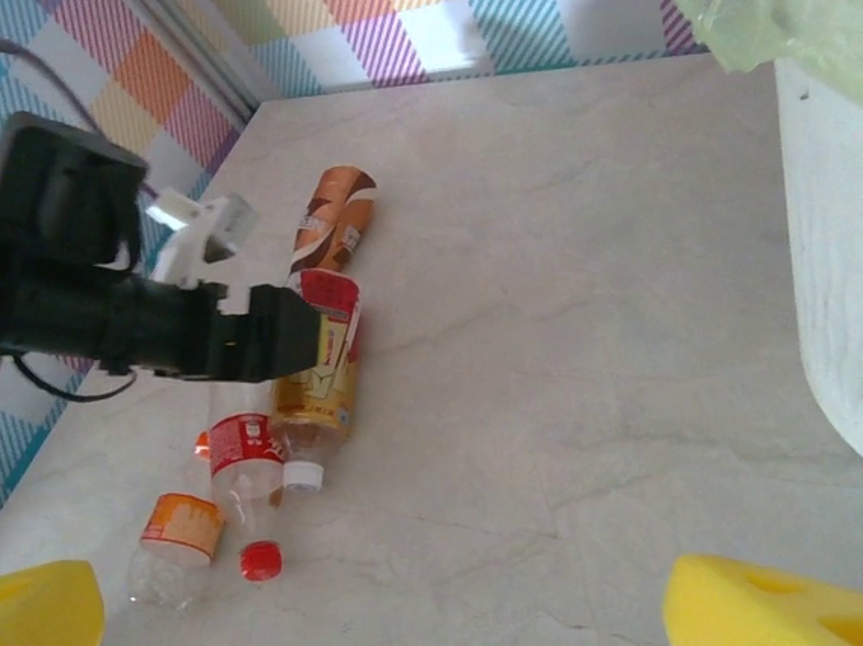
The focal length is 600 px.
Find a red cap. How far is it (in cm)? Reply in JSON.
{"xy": [261, 562], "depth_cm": 43.3}
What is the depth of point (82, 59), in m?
0.73
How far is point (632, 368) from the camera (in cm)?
40.1
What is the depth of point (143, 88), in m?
0.80
